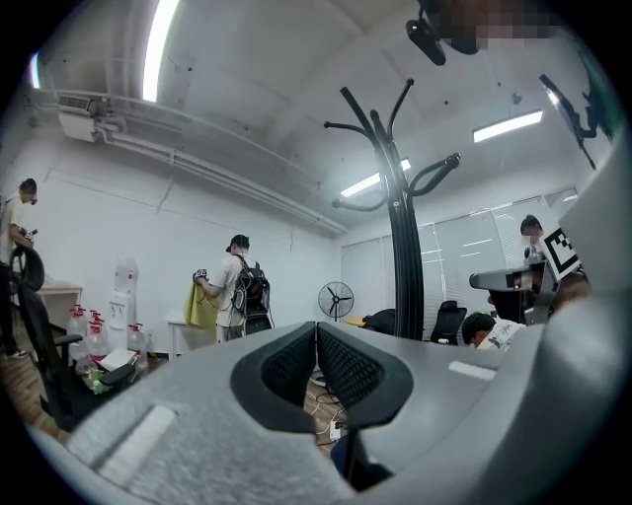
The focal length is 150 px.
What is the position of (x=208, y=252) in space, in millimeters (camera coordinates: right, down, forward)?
(-1697, 31, 2048)

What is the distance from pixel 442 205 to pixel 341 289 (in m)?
2.803

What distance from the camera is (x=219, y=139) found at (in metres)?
1.873

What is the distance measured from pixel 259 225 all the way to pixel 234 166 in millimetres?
1191

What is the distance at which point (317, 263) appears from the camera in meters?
3.545

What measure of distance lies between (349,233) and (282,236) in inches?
70.77

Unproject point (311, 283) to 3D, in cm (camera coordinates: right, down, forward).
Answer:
(-11.8, 75.9, 330.4)

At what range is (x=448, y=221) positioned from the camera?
2200 millimetres

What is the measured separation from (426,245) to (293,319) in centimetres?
295.9

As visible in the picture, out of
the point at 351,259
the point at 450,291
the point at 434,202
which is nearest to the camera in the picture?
the point at 450,291

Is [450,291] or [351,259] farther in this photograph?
[351,259]

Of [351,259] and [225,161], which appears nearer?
[225,161]

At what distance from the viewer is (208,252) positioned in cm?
204.5

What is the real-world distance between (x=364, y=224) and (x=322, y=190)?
1.332 meters

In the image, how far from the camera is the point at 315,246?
3.613 m

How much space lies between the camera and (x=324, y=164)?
9.991 feet

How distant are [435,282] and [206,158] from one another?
174.94 inches

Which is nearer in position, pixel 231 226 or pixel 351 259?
pixel 231 226

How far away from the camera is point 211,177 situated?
1.917m

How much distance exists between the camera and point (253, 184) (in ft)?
7.300

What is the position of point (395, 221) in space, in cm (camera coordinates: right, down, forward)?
(14.5, -5.3, 25.4)

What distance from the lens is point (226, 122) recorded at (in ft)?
6.338

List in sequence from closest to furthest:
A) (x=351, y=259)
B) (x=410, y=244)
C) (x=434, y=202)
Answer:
(x=410, y=244)
(x=434, y=202)
(x=351, y=259)
